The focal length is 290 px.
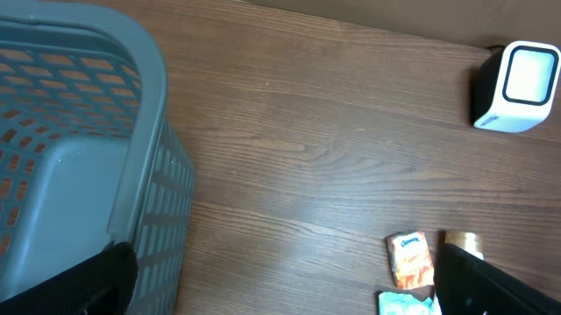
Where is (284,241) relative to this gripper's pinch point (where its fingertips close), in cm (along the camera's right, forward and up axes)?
(0.4, 34.3, -9.4)

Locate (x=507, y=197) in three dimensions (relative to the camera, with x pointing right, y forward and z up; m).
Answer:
(0.370, 0.462, -0.063)

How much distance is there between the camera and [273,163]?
1.532ft

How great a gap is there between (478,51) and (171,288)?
0.648 meters

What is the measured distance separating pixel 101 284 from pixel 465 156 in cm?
53.8

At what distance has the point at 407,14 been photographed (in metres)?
0.498

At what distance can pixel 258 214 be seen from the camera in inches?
17.59

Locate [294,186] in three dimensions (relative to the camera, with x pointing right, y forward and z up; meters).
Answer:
(0.019, 0.459, -0.045)

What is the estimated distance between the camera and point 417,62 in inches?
20.38

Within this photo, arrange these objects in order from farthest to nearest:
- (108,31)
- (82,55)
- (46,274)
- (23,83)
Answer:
1. (46,274)
2. (23,83)
3. (82,55)
4. (108,31)

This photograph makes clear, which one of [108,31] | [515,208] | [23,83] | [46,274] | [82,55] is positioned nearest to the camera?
[108,31]

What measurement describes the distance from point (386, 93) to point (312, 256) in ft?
1.006

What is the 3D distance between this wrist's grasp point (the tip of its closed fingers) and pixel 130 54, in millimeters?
174

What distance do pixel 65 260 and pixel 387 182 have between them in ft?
1.658

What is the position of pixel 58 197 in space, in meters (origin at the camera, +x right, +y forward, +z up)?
(-0.346, 0.434, -0.060)

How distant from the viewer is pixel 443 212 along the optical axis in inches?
17.87

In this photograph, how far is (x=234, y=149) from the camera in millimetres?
471

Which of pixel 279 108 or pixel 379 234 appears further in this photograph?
pixel 279 108

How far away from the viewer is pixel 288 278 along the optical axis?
42.6 centimetres

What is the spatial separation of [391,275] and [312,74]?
1.161 ft

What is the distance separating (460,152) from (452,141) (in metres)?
0.023

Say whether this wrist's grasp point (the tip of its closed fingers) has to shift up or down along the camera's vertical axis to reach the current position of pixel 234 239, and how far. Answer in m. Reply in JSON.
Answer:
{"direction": "down", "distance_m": 0.090}

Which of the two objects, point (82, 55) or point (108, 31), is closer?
point (108, 31)

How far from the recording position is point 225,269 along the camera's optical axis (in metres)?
0.427

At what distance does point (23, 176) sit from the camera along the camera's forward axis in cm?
40.0

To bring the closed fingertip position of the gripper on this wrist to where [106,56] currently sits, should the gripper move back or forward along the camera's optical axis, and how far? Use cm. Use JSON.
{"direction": "forward", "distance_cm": 13.1}

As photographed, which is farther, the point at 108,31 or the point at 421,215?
the point at 421,215
